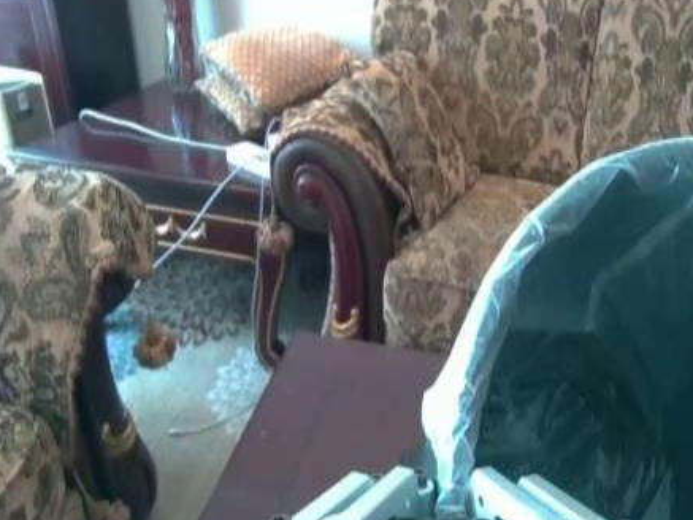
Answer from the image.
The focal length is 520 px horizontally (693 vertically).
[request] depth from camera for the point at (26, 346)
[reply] 98.1 centimetres.
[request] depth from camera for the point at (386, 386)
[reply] 89.6 centimetres.
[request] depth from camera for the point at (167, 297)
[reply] 199.2 centimetres.
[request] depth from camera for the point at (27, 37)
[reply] 209.9 centimetres.
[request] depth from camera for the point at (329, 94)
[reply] 152.6 centimetres.
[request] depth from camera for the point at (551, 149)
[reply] 166.6 centimetres.
